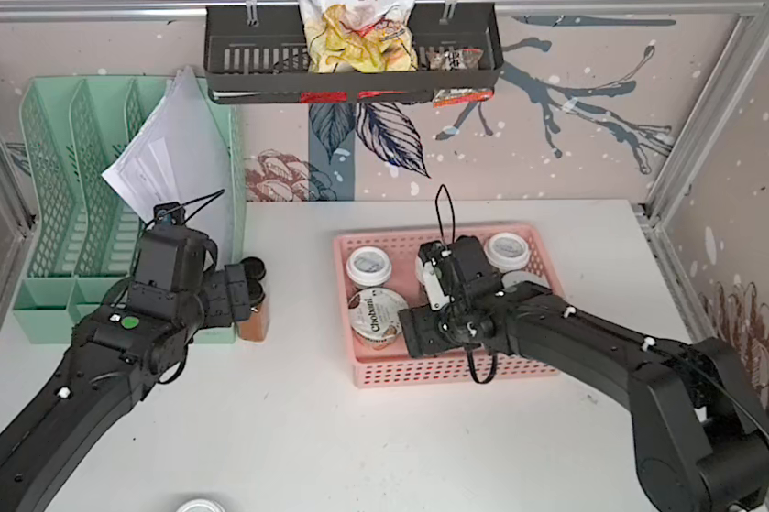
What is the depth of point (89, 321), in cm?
59.9
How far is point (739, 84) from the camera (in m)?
1.034
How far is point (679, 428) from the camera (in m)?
0.511
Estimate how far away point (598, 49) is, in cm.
105.8
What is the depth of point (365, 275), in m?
1.050
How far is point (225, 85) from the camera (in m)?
0.935
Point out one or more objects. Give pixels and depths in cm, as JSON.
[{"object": "red Chuba cassava chips bag", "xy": [356, 22], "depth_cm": 87.0}]
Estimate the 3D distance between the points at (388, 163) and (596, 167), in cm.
38.5
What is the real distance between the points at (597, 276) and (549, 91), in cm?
32.6
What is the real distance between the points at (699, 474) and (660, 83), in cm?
80.6
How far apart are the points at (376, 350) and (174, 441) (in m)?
0.330
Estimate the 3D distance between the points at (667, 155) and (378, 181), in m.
0.516
